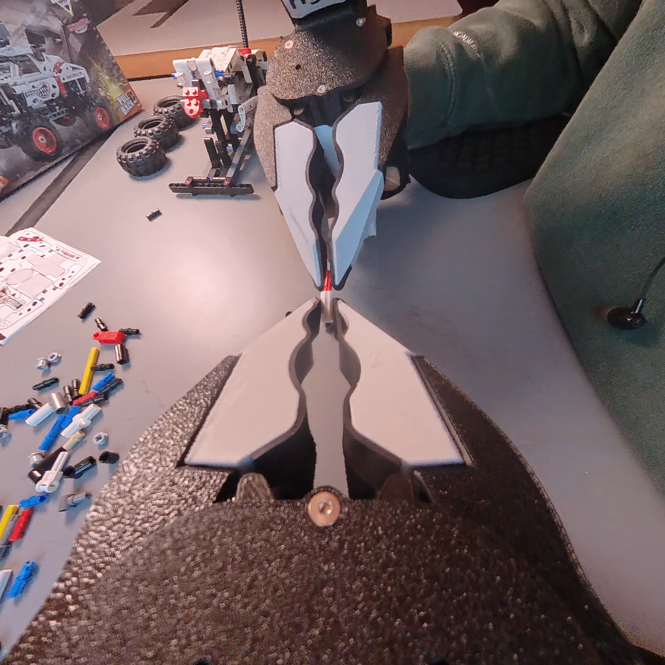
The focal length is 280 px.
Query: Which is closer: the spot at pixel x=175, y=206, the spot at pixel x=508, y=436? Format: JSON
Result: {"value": "spot at pixel x=508, y=436"}
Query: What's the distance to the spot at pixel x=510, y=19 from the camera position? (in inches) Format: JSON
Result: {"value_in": 9.3}
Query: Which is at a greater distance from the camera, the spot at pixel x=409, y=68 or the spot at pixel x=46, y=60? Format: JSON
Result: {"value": "spot at pixel x=46, y=60"}
